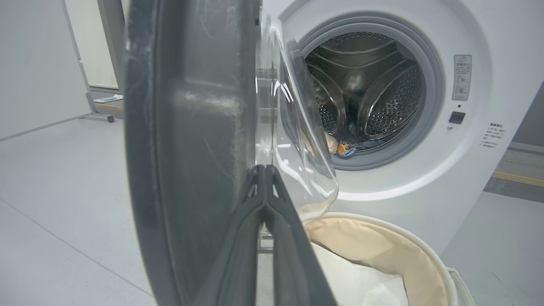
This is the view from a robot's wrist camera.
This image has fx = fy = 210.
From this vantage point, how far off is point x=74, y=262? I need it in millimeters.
614 mm
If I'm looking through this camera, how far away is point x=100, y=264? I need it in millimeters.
617 mm
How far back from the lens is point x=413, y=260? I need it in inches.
18.5 in
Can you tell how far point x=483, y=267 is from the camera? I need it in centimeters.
61.8 cm
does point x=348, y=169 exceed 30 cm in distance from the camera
Yep
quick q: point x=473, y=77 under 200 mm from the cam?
Nope
